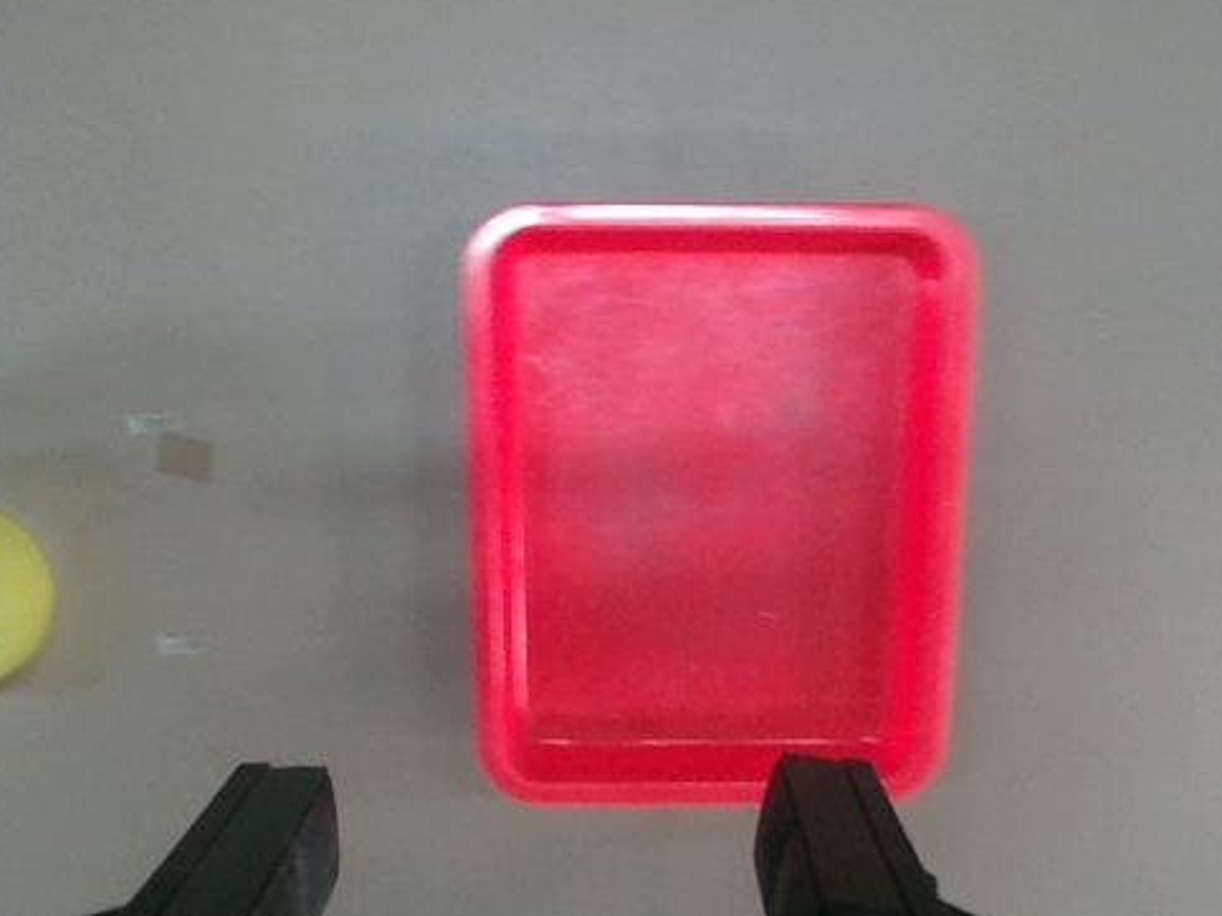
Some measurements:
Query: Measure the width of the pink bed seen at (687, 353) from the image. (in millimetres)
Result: not in this picture
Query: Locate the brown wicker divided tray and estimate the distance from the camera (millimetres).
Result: brown wicker divided tray not visible
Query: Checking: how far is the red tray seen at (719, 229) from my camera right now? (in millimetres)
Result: roughly 510 millimetres
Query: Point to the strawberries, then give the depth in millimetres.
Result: no strawberries in view
